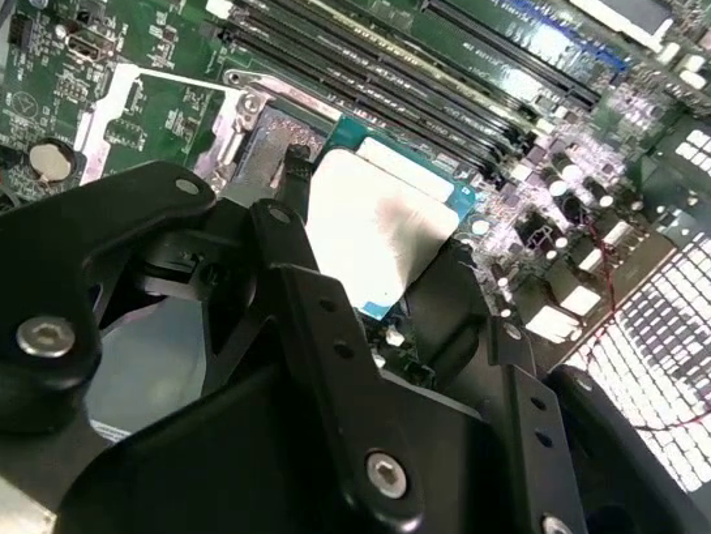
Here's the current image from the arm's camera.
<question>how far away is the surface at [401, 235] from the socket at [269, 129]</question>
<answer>Approximately 4.8 inches.</answer>
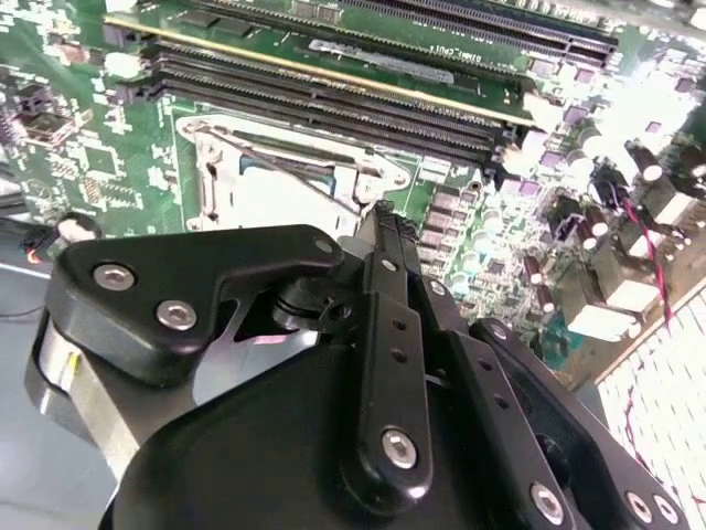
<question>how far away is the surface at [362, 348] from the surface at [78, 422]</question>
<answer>Approximately 2.1 inches.</answer>
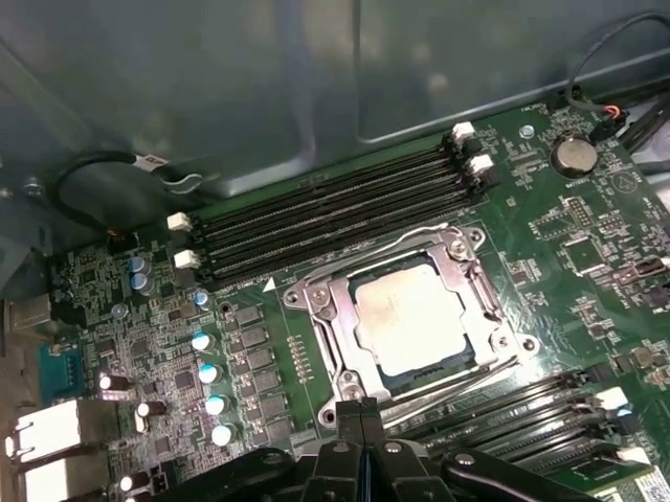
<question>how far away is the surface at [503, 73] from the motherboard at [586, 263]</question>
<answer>Approximately 3.9 inches.</answer>
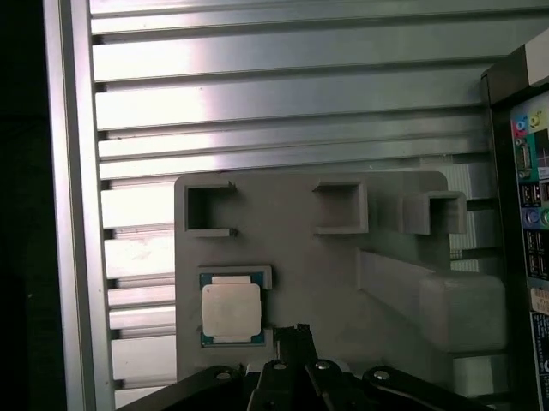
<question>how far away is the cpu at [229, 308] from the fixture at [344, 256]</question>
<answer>Approximately 3.8 inches.</answer>
